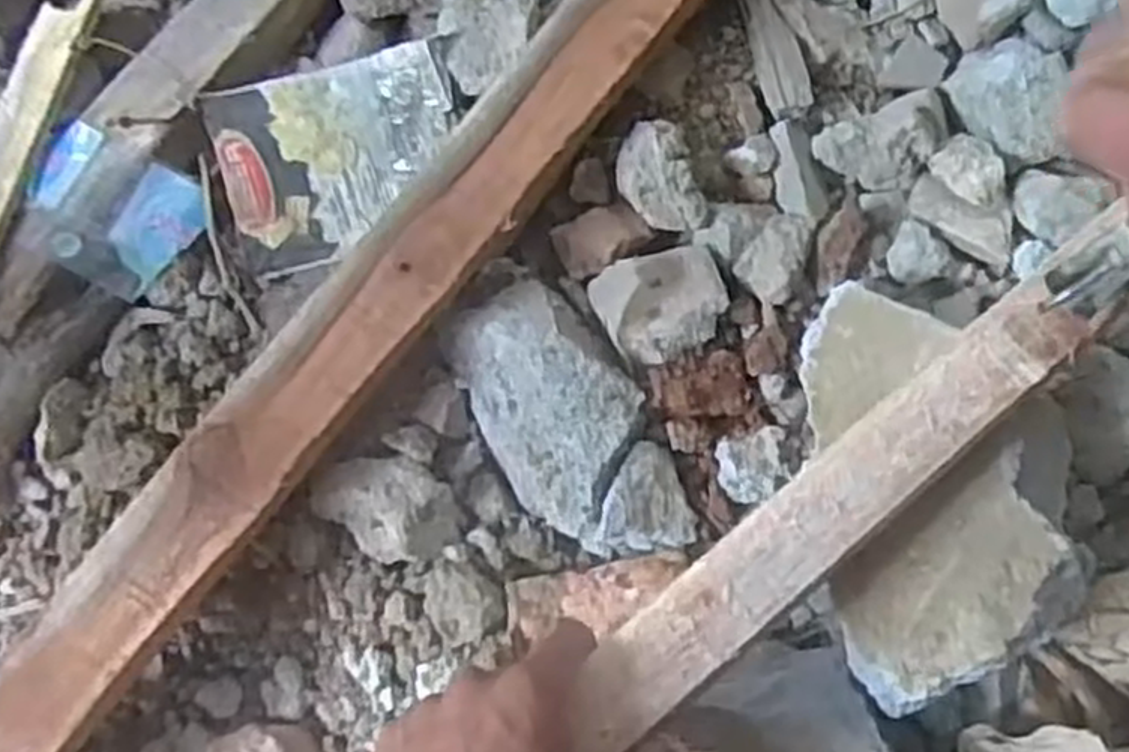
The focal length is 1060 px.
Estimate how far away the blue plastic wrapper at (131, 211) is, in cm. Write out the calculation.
Edge pixels: (54, 140), (189, 249)
True size ≈ 9.7 cm
Size in the image = √((189 - 54)² + (249 - 140)²) = 174 px
Depth = focal length · true size / size in the image = 1060 · 9.7 / 174 = 59.1 cm
